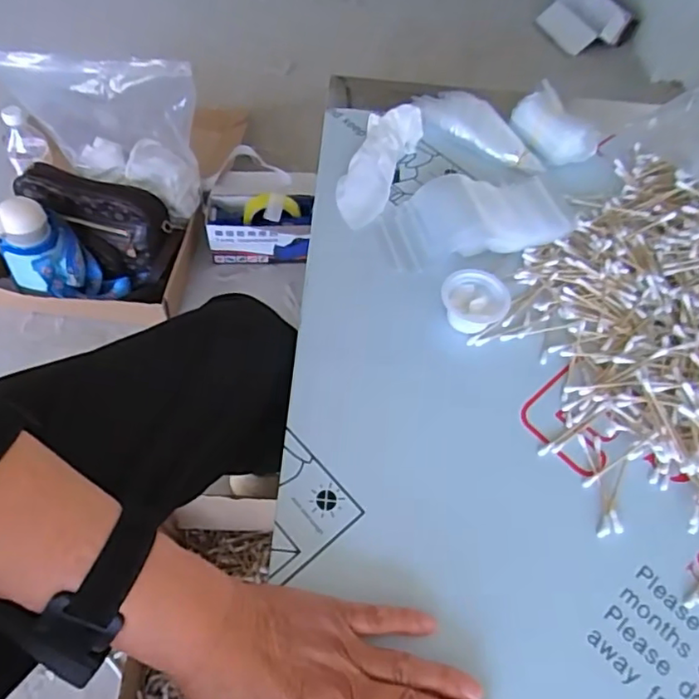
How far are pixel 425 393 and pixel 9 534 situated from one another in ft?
0.958

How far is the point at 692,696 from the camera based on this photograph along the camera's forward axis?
0.342 m

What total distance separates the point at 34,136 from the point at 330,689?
1030 mm

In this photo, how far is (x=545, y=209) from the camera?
20.27 inches

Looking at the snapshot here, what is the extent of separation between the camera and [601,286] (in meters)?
0.491

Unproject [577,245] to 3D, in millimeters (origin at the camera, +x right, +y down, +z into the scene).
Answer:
(208, -95, 522)

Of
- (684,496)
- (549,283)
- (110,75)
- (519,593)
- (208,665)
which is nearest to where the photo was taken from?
(208,665)

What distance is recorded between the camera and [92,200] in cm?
93.1

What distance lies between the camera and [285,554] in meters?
0.371

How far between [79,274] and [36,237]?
0.289ft

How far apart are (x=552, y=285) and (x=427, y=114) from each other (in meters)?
0.225

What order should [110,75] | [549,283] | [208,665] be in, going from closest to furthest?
1. [208,665]
2. [549,283]
3. [110,75]

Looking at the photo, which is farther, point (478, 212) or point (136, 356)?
point (478, 212)

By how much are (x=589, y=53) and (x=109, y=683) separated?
5.742 ft

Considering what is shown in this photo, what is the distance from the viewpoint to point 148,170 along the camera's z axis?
0.974 meters

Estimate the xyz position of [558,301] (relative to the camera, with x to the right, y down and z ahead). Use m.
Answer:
(0.177, -0.041, 0.487)

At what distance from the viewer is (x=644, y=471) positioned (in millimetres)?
413

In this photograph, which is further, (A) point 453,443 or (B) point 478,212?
(B) point 478,212

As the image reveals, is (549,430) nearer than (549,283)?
Yes

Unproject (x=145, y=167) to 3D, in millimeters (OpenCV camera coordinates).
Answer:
(-345, -309, 970)

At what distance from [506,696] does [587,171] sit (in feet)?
1.575

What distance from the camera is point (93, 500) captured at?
0.941 ft

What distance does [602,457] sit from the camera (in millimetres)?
417
